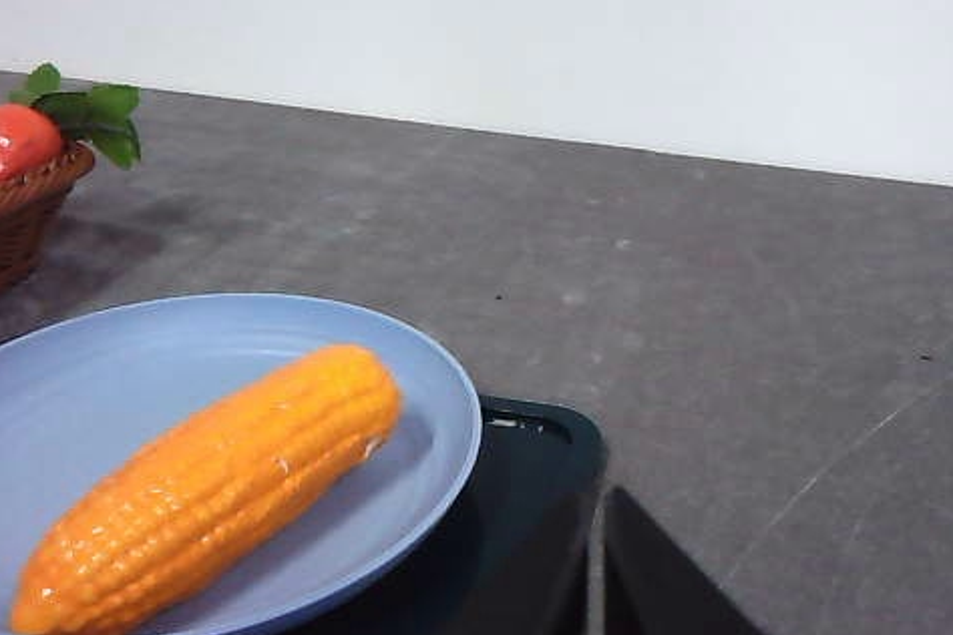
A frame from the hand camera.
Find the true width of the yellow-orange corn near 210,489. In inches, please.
1.8 in

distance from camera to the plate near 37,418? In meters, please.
0.352 m

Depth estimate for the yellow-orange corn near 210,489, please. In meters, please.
0.272 m

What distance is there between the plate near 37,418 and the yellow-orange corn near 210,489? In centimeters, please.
12.9 cm

